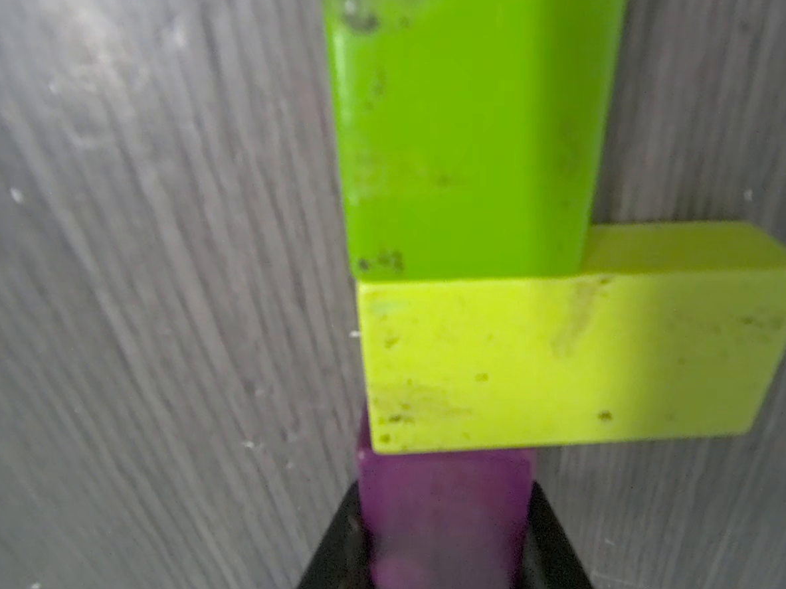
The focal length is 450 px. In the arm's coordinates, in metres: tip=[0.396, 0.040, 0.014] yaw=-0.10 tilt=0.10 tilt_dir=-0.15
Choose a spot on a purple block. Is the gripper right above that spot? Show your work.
Purple block: pixel (441, 481)
Spot straight below the gripper: (454, 502)
Gap right in the picture ≈ -0.003 m
Gap up in the picture ≈ 0.024 m
Picture right, in the arm's axes = (cos(yaw), sin(yaw)) = (cos(-0.10), sin(-0.10)) = (0.995, -0.100)
Picture up, in the arm's axes = (-sin(yaw), cos(yaw)) = (0.100, 0.995)
Move = gap right * picture right + gap up * picture up = -0.003 * (0.995, -0.100) + 0.024 * (0.100, 0.995) = (-0.001, 0.024) m
Goal = tip + move = (0.396, 0.040) + (-0.001, 0.024) = (0.395, 0.064) m
Distance to move = sqrt((-0.001)^2 + 0.024^2) = 0.024 m
Lined up (within 0.02 m)? 0.024 >= 0.02, so no
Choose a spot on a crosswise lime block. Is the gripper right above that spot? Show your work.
Crosswise lime block: pixel (573, 356)
Spot straight below the gripper: (454, 502)
Gap right in the picture ≈ 0.014 m
Gap up in the picture ≈ 0.049 m
Picture right, in the arm's axes = (cos(yaw), sin(yaw)) = (cos(-0.10), sin(-0.10)) = (0.995, -0.100)
Picture up, in the arm's axes = (-sin(yaw), cos(yaw)) = (0.100, 0.995)
Move = gap right * picture right + gap up * picture up = 0.014 * (0.995, -0.100) + 0.049 * (0.100, 0.995) = (0.019, 0.047) m
Goal = tip + move = (0.396, 0.040) + (0.019, 0.047) = (0.415, 0.087) m
Distance to move = sqrt(0.019^2 + 0.047^2) = 0.051 m
Lined up (within 0.02 m)? 0.051 >= 0.02, so no
